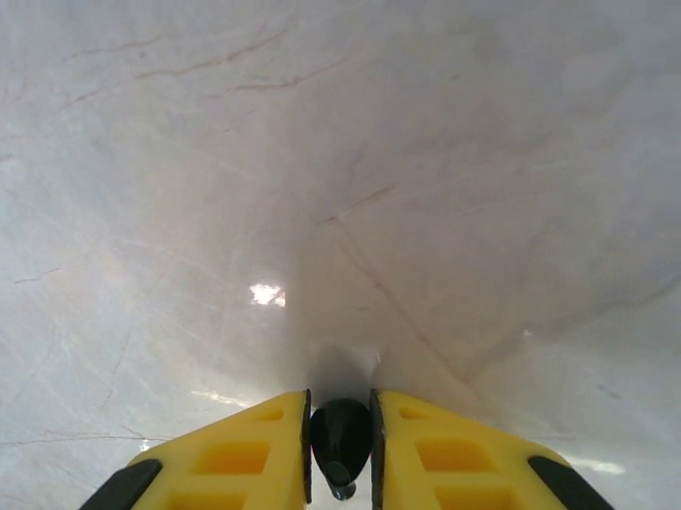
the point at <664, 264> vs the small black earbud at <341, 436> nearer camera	the point at <664, 264>
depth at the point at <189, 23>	7 centimetres
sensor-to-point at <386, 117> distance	7 centimetres
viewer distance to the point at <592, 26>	5 centimetres
